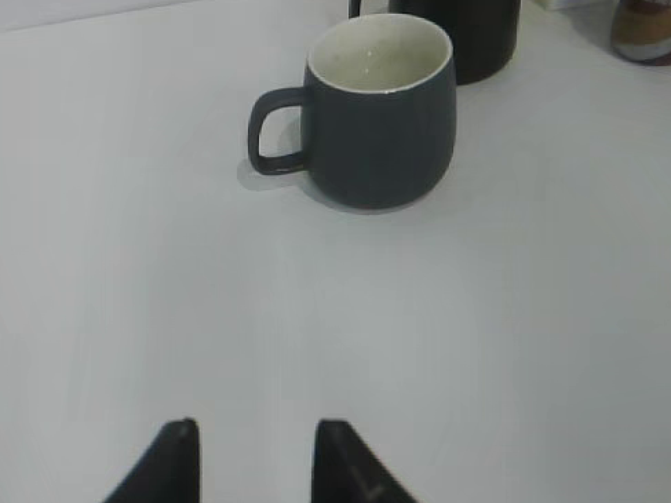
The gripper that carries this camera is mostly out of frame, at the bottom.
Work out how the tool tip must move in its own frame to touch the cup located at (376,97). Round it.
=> Go 0.07 metres to the right, 0.04 metres up and 0.27 metres forward.
